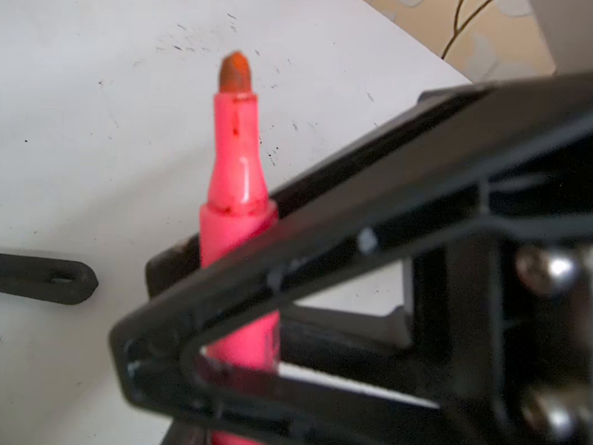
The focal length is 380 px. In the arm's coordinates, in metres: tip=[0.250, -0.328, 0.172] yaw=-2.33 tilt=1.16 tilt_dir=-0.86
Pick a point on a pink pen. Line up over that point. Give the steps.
Pink pen: at (240, 210)
Where the gripper would land: (257, 417)
Offset right in the image ≈ -0.015 m
Offset up in the image ≈ 0.020 m
Image right, in the arm's axes = (cos(yaw), sin(yaw)) = (cos(-2.33), sin(-2.33)) = (-0.688, -0.725)
Image up, in the arm's axes = (-sin(yaw), cos(yaw)) = (0.725, -0.688)
Move = offset right · image right + offset up · image up = -0.015 · (-0.688, -0.725) + 0.020 · (0.725, -0.688) = (0.025, -0.003) m
Target = tip + move = (0.250, -0.328) + (0.025, -0.003) = (0.275, -0.331) m
Distance to move = √(0.025² + (-0.003)²) = 0.025 m
Lined up before moving (within 0.02 m)? 0.025 ≥ 0.02, so no
